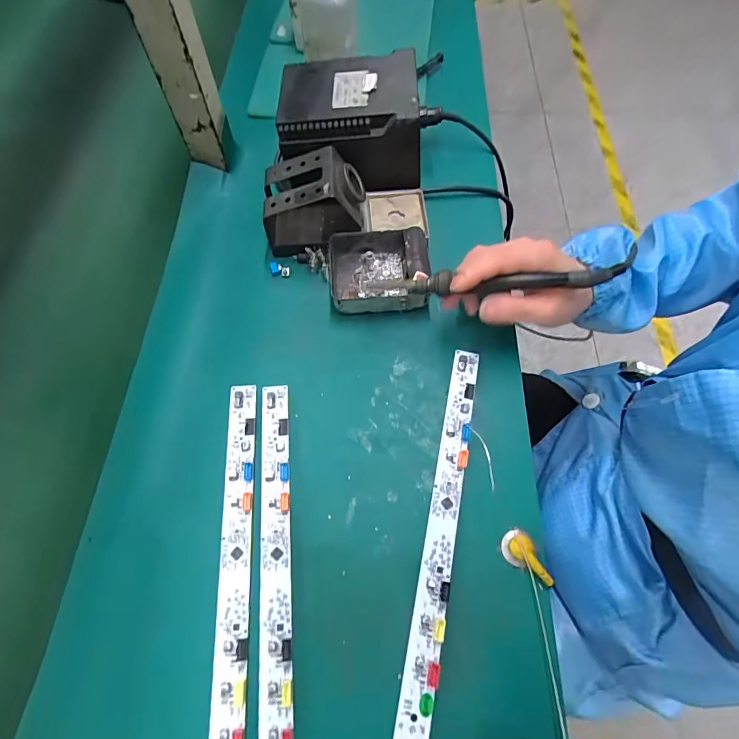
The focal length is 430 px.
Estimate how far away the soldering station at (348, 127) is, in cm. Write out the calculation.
Edge pixels: (370, 56), (370, 192)
True span: about 14.4 cm
Span in the image = 192 - 56 = 136 px
Distance from the camera = focal length * true span / span in the image = 430 * 14.4 / 136 = 45.5 cm
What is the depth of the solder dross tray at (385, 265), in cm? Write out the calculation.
Edge pixels: (328, 270), (430, 270)
True span: about 9.9 cm
Span in the image = 430 - 328 = 102 px
Distance from the camera = focal length * true span / span in the image = 430 * 9.9 / 102 = 41.7 cm
